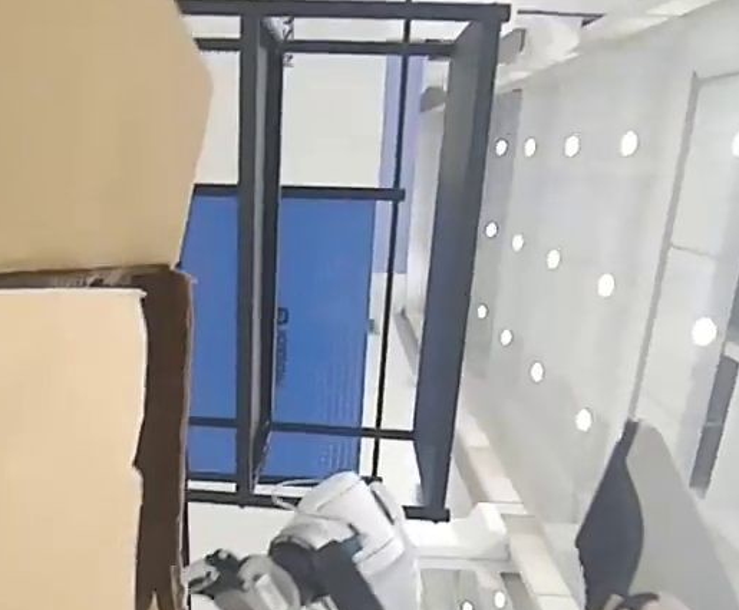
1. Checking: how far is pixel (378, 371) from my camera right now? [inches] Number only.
135.7
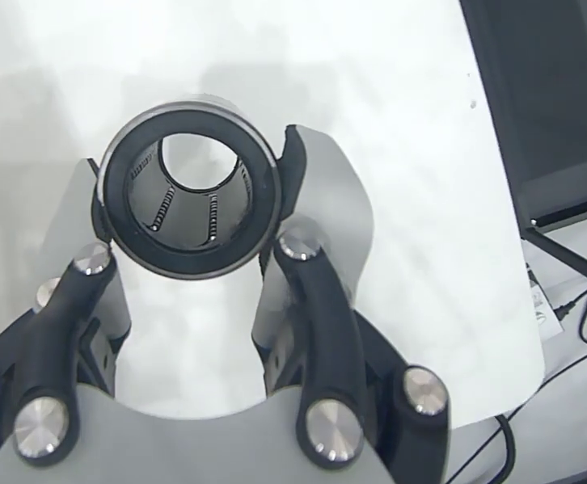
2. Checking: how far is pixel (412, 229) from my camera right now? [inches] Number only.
9.8
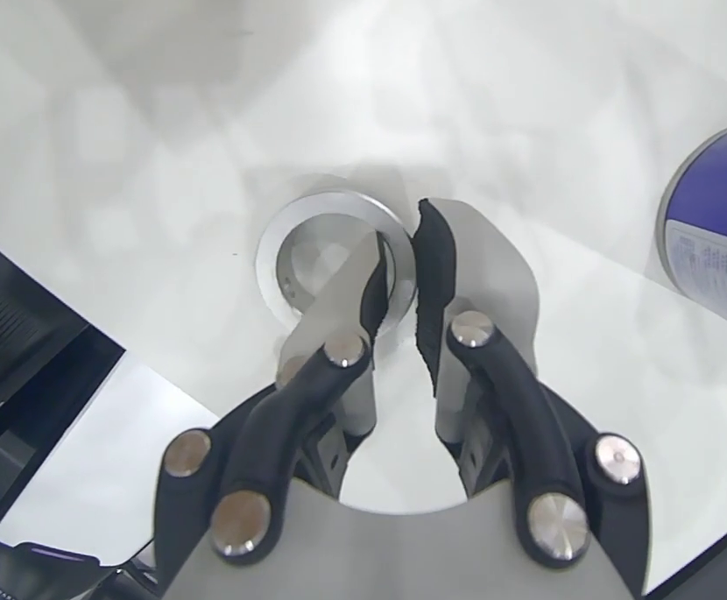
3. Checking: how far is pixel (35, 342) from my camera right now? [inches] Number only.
20.3
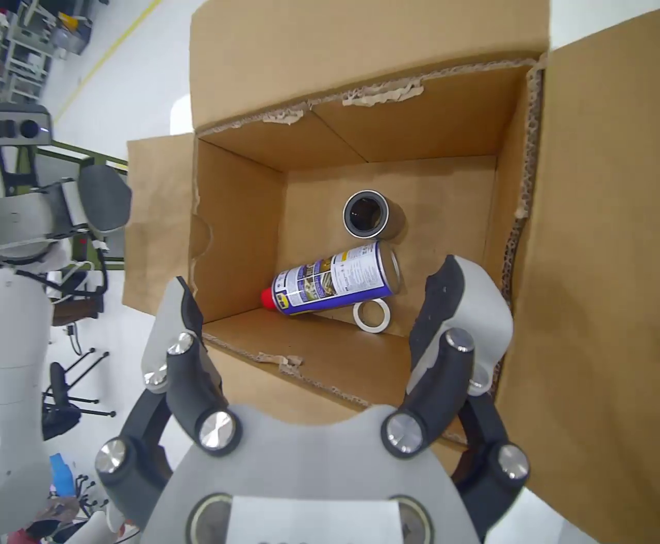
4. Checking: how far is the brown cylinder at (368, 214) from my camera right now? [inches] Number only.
11.0
